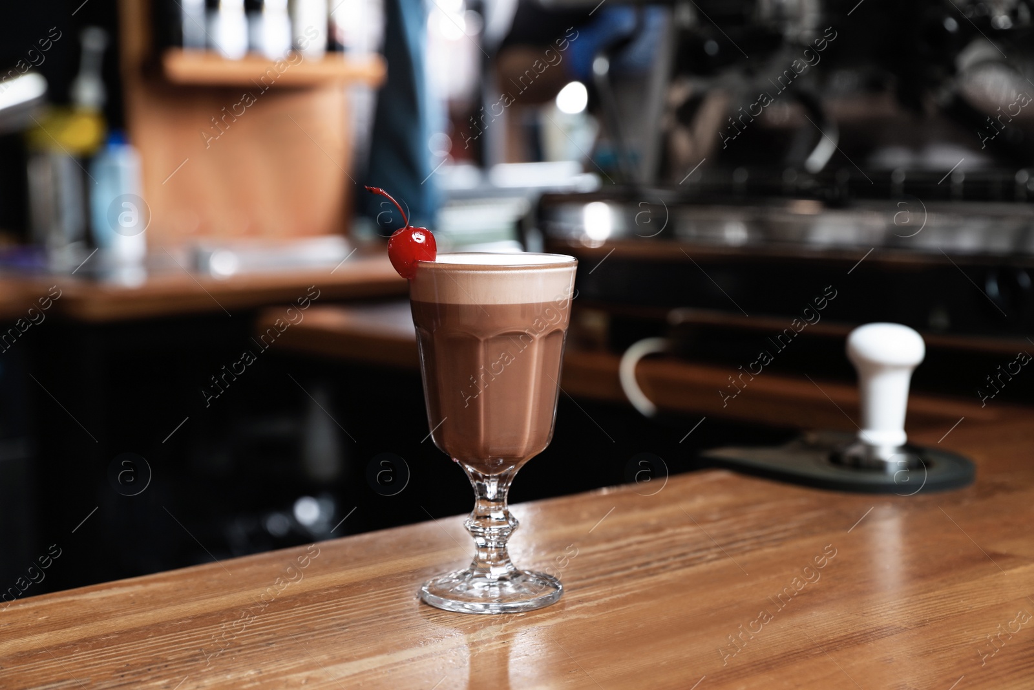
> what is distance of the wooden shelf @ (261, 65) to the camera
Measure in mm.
That's 2090 mm.
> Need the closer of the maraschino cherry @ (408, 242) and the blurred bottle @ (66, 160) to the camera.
Closer: the maraschino cherry
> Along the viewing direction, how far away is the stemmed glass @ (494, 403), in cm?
Somewhere near 78.7 cm.
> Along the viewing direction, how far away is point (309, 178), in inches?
Approximately 91.7 in.
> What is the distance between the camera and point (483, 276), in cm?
It's roughly 77.6 cm from the lens.
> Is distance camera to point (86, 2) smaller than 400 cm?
yes
